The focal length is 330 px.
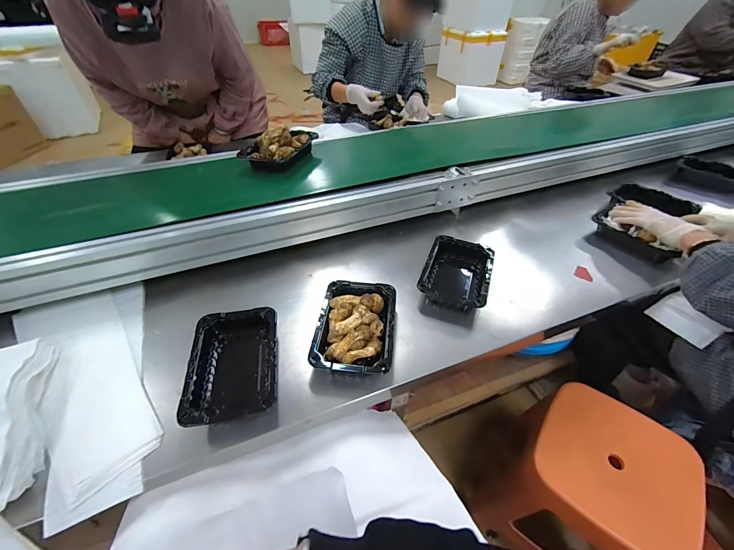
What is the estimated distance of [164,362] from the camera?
539 millimetres

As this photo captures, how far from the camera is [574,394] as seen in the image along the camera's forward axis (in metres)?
0.673

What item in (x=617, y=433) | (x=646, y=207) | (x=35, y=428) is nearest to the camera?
(x=35, y=428)

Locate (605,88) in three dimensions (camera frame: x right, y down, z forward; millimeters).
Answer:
(1119, -878, 1540)

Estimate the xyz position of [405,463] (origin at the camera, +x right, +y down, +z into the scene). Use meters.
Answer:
(0.054, 0.265, 0.461)

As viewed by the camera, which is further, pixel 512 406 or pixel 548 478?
pixel 512 406

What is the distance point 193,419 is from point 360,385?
0.231 meters

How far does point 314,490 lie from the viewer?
0.338 metres

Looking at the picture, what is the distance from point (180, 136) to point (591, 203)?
1366 millimetres

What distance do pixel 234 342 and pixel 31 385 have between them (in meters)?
0.270

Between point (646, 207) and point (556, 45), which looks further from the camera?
point (556, 45)

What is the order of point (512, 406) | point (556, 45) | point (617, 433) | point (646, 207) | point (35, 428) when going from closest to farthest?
point (35, 428)
point (617, 433)
point (646, 207)
point (512, 406)
point (556, 45)

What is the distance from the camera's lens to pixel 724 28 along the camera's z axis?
170.9cm

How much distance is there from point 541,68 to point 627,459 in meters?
1.948

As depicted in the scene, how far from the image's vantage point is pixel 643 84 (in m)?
1.493

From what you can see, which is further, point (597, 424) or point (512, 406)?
point (512, 406)

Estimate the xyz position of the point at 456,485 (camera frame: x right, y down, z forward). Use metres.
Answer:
(0.245, 0.573, 0.892)

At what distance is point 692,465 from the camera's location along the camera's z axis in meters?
0.595

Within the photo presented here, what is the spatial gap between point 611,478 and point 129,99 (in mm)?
1580

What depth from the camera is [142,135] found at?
3.749 ft

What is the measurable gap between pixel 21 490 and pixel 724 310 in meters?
1.018

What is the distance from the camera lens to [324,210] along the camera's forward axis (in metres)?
0.707

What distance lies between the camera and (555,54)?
170.2 centimetres
